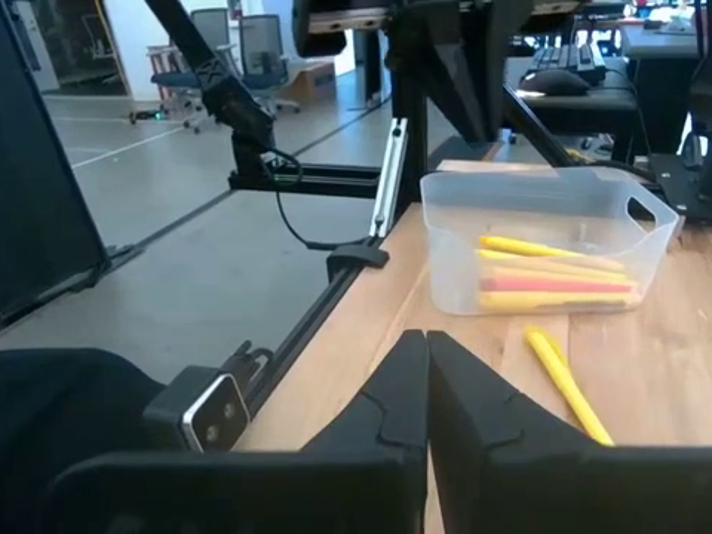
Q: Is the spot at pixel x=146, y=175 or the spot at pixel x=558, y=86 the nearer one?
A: The spot at pixel x=558, y=86 is the nearer one.
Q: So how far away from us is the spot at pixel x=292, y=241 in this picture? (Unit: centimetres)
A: Roughly 242 cm.
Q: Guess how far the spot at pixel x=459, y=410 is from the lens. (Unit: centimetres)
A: I'd estimate 7 cm.
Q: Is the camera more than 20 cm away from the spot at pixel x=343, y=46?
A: yes
